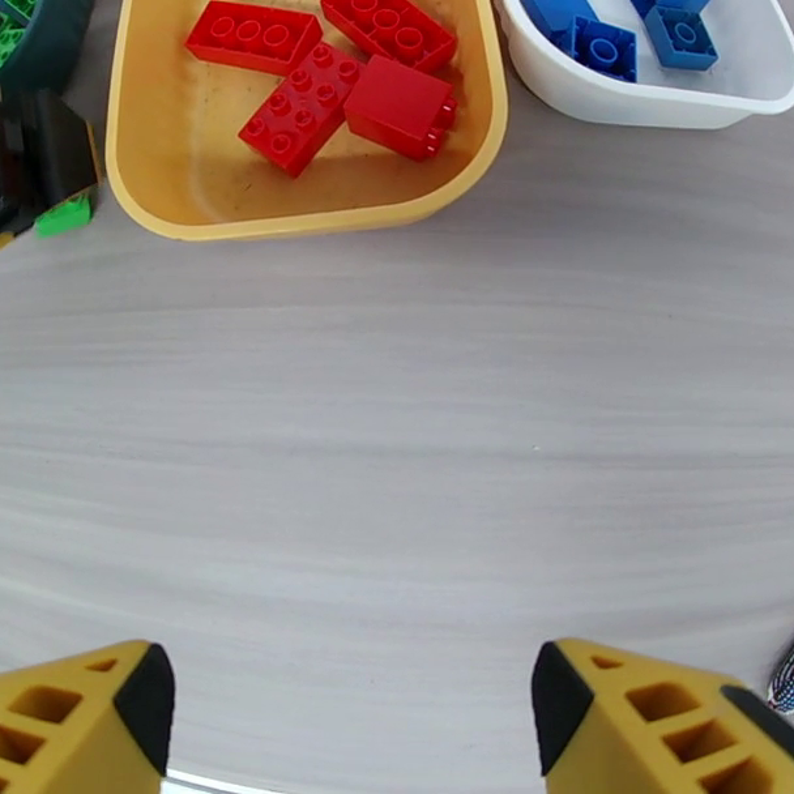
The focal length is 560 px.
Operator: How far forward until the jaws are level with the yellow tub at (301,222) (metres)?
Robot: 0.138
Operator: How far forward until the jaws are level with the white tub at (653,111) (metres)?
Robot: 0.171
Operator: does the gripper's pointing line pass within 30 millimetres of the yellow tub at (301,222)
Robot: No
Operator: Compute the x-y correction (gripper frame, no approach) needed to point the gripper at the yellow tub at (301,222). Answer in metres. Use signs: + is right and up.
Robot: -0.023, 0.055
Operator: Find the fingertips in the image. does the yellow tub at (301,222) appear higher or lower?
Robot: Higher
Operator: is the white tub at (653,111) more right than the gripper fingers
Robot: Yes
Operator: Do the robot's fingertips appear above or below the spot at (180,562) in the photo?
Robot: Below
